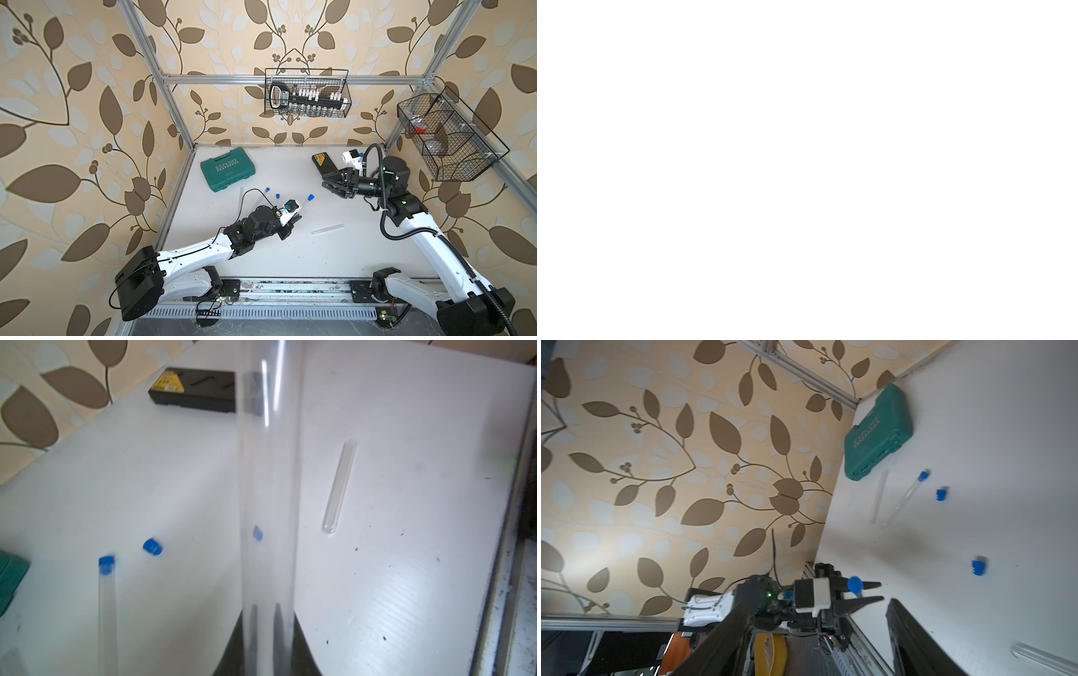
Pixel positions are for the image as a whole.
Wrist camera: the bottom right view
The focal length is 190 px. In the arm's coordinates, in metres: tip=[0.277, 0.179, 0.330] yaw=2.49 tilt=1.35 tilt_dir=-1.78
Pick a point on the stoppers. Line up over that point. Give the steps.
Stoppers: at (978, 567)
Spot straight below the gripper: (1065, 634)
Offset right in the image ≈ -0.048 m
Offset up in the image ≈ 0.086 m
Image right, in the arm's axes = (cos(yaw), sin(yaw)) = (cos(2.49), sin(2.49)) = (-0.795, 0.606)
Image up, in the arm's axes = (-sin(yaw), cos(yaw)) = (-0.606, -0.795)
Move = offset right · image right + offset up · image up = -0.048 · (-0.795, 0.606) + 0.086 · (-0.606, -0.795) = (-0.014, -0.097) m
Target = tip + move = (0.277, 0.179) + (-0.014, -0.097) = (0.263, 0.082) m
Length of the move = √((-0.014)² + (-0.097)²) = 0.098 m
Lined up already (within 0.02 m)? 0.098 ≥ 0.02, so no
